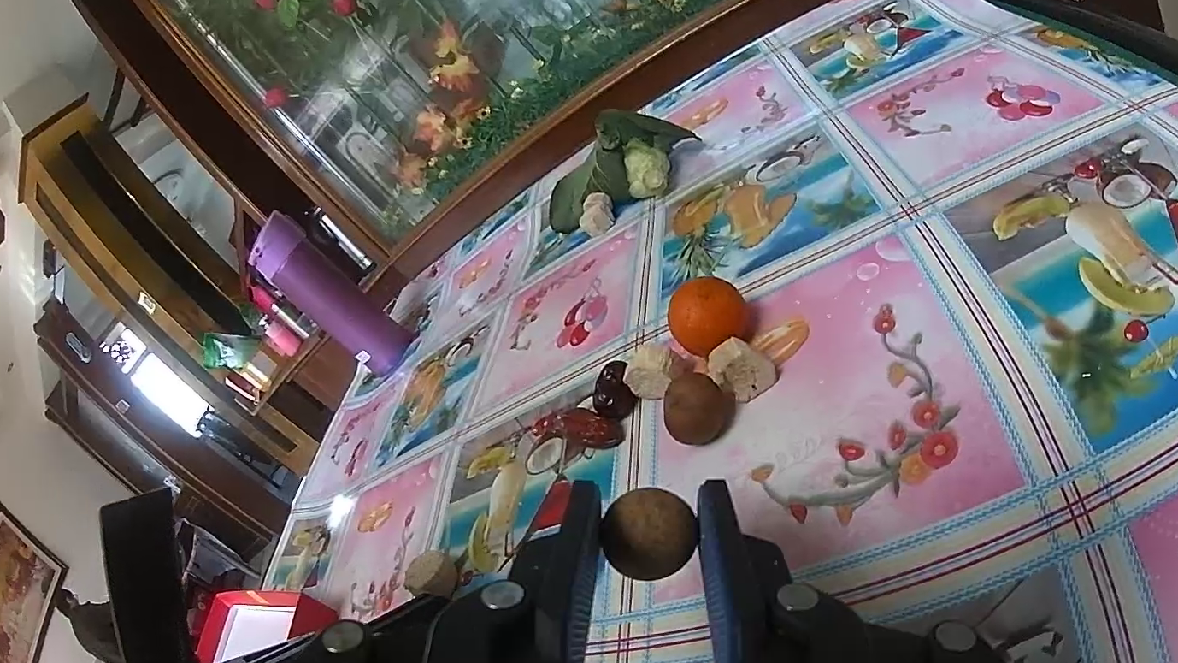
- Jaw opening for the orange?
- Roughly 0.032 m
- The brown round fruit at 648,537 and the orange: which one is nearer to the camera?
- The brown round fruit
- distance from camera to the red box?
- Roughly 0.349 m
